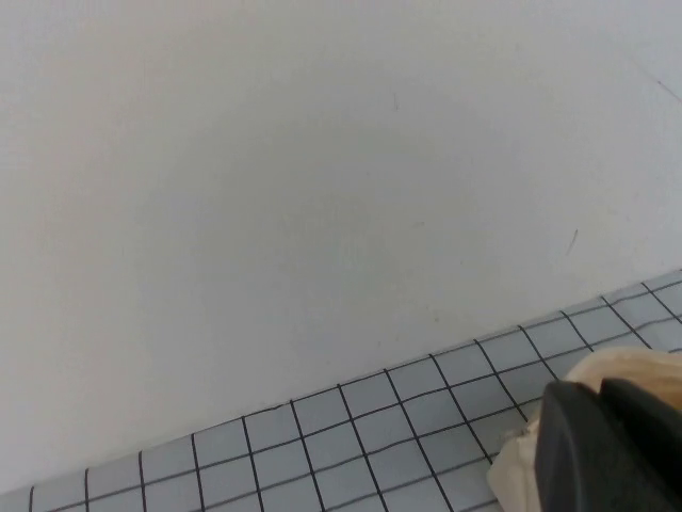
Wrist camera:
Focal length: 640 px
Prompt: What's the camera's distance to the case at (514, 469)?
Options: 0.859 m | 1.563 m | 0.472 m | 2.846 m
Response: 0.472 m

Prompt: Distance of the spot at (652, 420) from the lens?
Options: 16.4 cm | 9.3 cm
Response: 9.3 cm

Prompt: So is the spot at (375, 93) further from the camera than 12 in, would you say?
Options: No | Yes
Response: Yes

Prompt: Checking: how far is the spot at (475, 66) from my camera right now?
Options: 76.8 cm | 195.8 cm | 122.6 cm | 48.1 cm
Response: 48.1 cm

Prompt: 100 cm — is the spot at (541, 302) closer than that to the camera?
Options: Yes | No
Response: Yes

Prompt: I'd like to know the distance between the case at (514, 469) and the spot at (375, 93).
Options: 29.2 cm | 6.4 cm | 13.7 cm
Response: 29.2 cm

